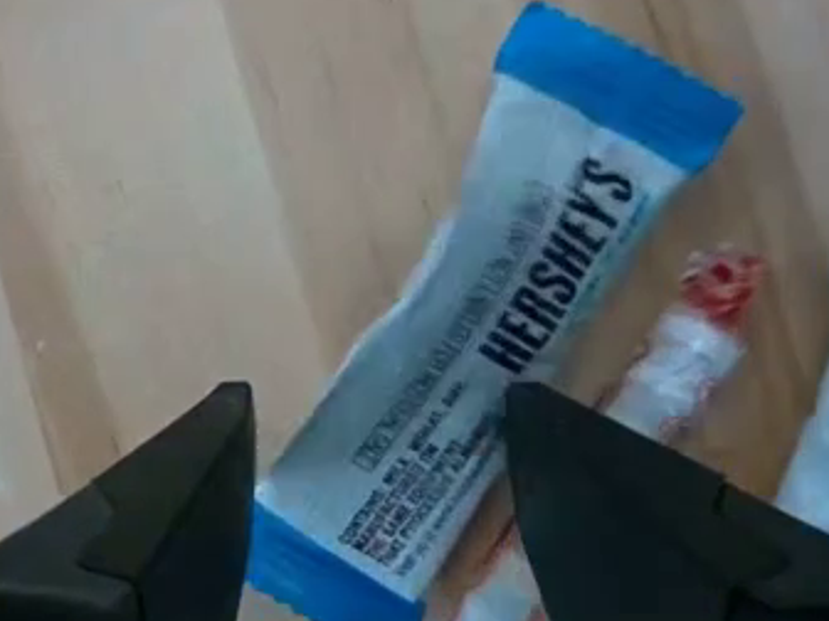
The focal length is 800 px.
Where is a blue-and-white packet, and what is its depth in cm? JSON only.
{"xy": [499, 321], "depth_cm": 10.8}
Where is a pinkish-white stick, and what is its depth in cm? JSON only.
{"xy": [669, 378], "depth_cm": 11.0}
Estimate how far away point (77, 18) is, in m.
0.128
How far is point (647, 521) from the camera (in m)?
0.070
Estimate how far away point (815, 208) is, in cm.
12.1
